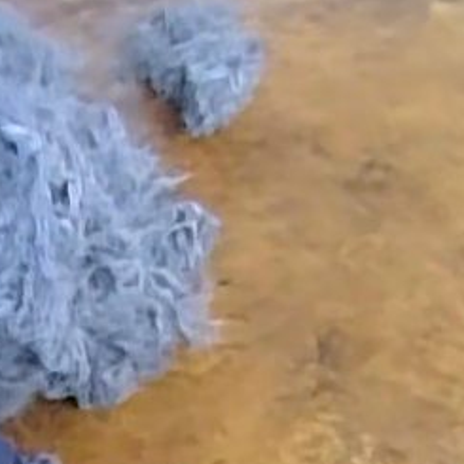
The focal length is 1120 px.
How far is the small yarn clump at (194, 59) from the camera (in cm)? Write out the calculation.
Endpoints: (151, 10), (243, 108)
True size ≈ 13.8 cm
Size in pixels = √((243 − 151)² + (108 − 10)²) = 134 px
Depth = focal length × true size ÷ size in pixels = 1120 × 13.8 ÷ 134 = 115.3 cm
